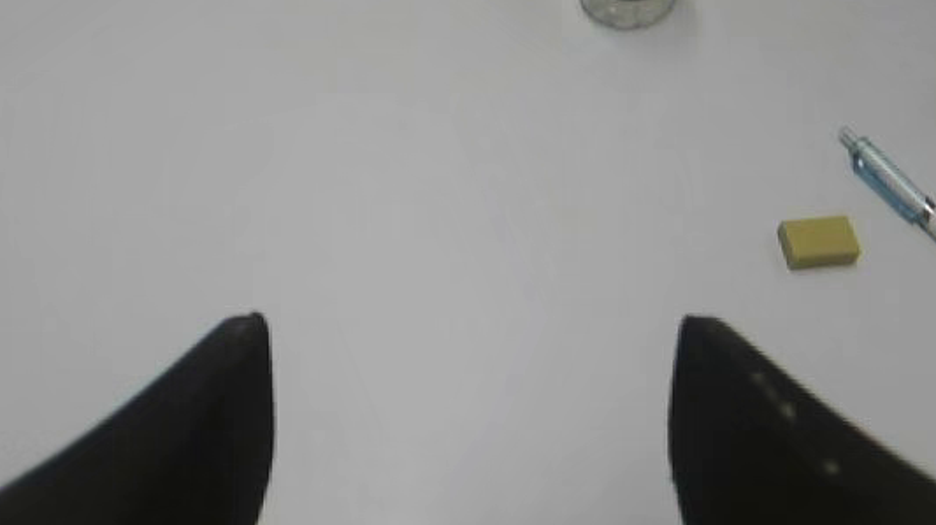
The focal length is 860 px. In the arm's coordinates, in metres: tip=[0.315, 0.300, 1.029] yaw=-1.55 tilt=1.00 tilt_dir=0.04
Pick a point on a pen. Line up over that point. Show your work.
Pen: at (873, 167)
Where the gripper would land: below the picture
Offset right in the picture ≈ 0.204 m
Offset up in the picture ≈ 0.214 m
Picture right, in the arm's axes = (cos(yaw), sin(yaw)) = (cos(-1.55), sin(-1.55)) = (0.021, -1.000)
Picture up, in the arm's axes = (-sin(yaw), cos(yaw)) = (1.000, 0.021)
Move = offset right × picture right + offset up × picture up = 0.204 × (0.021, -1.000) + 0.214 × (1.000, 0.021) = (0.218, -0.200) m
New position = tip + move = (0.315, 0.300) + (0.218, -0.200) = (0.533, 0.100) m
Length of the move = √(0.218² + (-0.200)²) = 0.296 m
Lined up before moving (within 0.02 m)? 0.296 ≥ 0.02, so no
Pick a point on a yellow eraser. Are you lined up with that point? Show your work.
Yellow eraser: at (813, 243)
Where the gripper would land: below the picture
Offset right in the picture ≈ 0.163 m
Offset up in the picture ≈ 0.169 m
Picture right, in the arm's axes = (cos(yaw), sin(yaw)) = (cos(-1.55), sin(-1.55)) = (0.021, -1.000)
Picture up, in the arm's axes = (-sin(yaw), cos(yaw)) = (1.000, 0.021)
Move = offset right × picture right + offset up × picture up = 0.163 × (0.021, -1.000) + 0.169 × (1.000, 0.021) = (0.172, -0.159) m
New position = tip + move = (0.315, 0.300) + (0.172, -0.159) = (0.487, 0.141) m
Length of the move = √(0.172² + (-0.159)²) = 0.234 m
Lined up (within 0.02 m)? 0.234 ≥ 0.02, so no
